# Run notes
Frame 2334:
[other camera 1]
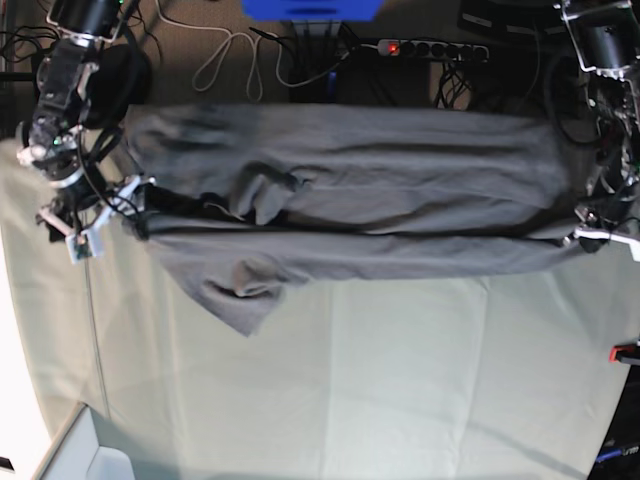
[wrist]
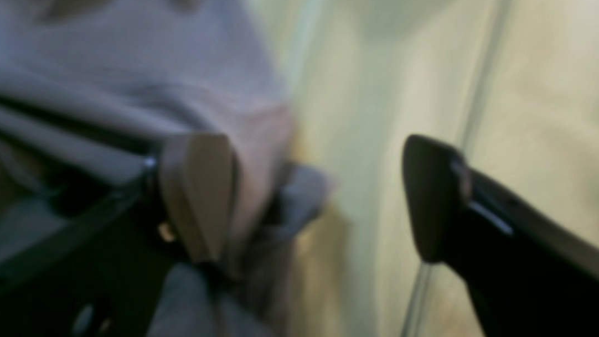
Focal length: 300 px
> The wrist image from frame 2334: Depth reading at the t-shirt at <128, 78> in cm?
14.3 cm.
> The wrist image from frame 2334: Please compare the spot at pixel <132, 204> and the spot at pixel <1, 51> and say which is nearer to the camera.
The spot at pixel <132, 204>.
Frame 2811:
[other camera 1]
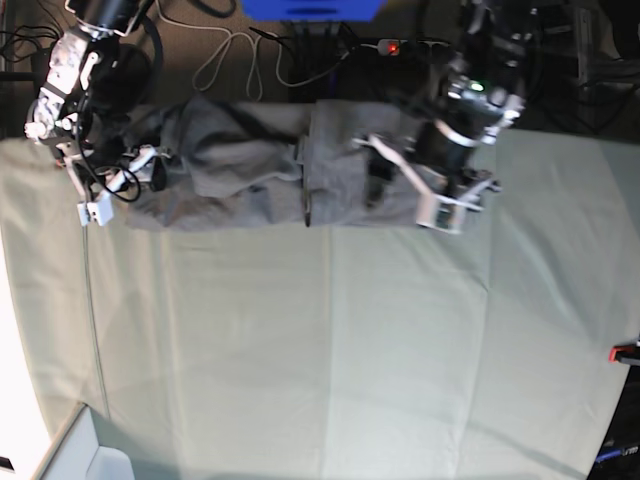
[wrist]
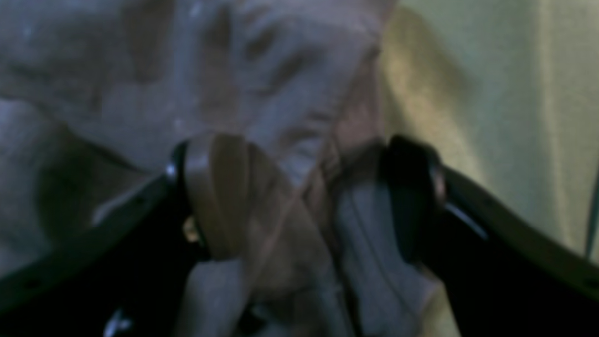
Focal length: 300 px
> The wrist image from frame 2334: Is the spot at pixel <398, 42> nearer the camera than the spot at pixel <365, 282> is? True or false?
False.
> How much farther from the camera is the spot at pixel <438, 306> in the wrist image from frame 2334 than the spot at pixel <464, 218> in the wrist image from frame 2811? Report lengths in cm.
10.7 cm.
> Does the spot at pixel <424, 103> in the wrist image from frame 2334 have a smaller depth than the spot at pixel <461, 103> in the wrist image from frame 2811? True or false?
False.
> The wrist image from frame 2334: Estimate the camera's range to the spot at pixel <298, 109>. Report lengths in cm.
18.8 cm.
